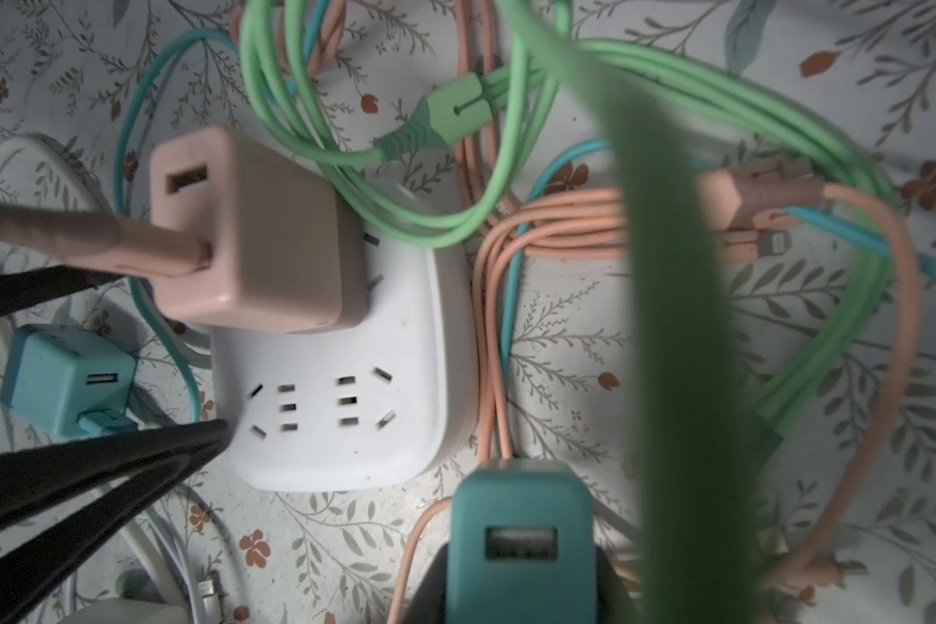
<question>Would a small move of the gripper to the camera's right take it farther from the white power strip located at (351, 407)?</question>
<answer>yes</answer>
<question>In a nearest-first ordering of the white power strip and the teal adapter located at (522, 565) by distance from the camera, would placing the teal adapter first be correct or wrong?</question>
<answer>correct</answer>
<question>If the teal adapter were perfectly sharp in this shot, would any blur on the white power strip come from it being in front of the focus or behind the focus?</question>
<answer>behind the focus</answer>
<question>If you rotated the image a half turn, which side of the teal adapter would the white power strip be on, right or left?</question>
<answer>right</answer>
